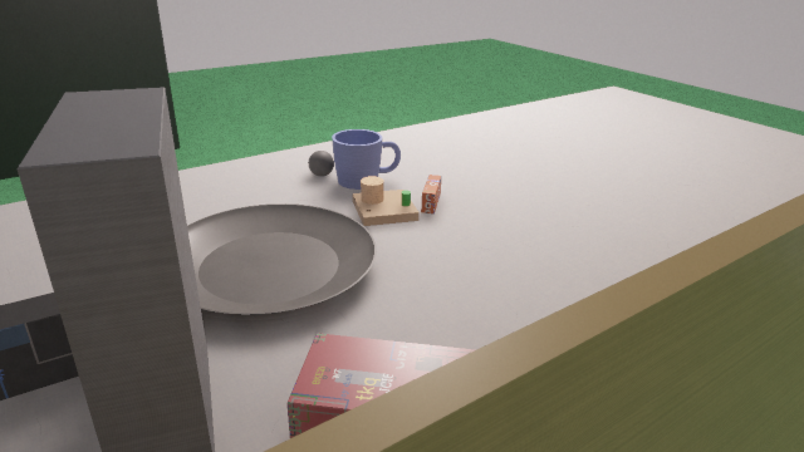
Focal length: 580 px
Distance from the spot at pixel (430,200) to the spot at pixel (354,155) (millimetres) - 141 millimetres
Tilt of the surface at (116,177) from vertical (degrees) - 0 degrees
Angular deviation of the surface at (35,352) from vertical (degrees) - 0 degrees
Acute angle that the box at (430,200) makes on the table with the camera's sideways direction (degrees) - 79 degrees
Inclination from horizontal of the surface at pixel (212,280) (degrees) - 0 degrees
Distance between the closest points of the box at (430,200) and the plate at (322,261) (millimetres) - 116 millimetres
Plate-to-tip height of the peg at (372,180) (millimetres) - 30 millimetres
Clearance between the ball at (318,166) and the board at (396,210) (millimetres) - 94 millimetres
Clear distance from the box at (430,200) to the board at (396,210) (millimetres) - 11 millimetres
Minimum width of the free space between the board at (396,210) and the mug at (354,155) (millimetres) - 41 millimetres
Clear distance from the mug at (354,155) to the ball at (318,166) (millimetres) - 8 millimetres
